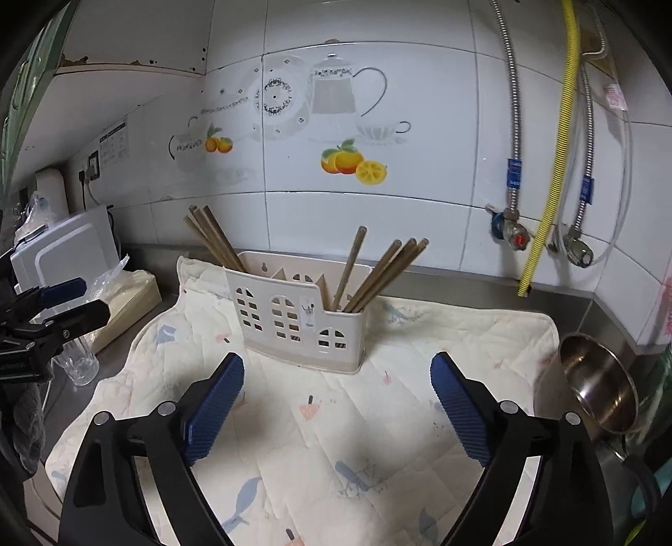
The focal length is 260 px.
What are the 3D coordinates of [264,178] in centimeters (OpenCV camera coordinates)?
(-11.7, -17.9, 39.4)

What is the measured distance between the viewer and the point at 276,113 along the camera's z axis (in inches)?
13.15

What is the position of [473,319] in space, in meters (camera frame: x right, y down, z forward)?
(0.226, 0.055, 0.379)

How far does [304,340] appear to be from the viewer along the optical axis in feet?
1.11

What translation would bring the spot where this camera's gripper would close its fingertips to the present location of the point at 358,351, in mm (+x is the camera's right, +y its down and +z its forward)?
(31, 51, 210)

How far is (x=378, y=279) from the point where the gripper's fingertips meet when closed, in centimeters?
13.9

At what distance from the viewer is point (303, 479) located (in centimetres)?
21.5

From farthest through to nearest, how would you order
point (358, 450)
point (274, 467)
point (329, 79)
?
1. point (329, 79)
2. point (358, 450)
3. point (274, 467)

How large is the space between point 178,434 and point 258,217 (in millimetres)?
416

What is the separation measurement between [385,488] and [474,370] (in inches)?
8.95

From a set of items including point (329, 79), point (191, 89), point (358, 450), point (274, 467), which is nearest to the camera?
point (274, 467)

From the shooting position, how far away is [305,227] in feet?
1.38

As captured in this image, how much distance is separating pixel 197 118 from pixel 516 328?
0.69 metres

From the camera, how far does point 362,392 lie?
0.32 meters

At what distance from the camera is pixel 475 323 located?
1.241ft

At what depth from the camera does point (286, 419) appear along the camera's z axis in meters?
0.28

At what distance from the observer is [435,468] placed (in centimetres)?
21.7

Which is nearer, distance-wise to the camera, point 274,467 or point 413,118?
point 274,467

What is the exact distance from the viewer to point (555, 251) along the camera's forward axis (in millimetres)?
312

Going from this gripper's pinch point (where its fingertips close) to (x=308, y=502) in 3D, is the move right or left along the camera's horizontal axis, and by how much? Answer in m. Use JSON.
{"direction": "left", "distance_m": 0.027}

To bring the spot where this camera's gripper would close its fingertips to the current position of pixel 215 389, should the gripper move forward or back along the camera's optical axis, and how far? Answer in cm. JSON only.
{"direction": "back", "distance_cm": 4.6}

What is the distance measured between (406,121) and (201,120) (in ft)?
1.18

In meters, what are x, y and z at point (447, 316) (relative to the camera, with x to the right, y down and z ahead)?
(0.182, 0.050, 0.390)

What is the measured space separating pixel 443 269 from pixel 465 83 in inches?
11.73

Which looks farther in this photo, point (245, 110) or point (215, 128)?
point (215, 128)

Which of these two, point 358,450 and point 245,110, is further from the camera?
point 245,110

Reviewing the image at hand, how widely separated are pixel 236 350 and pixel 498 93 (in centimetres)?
56.7
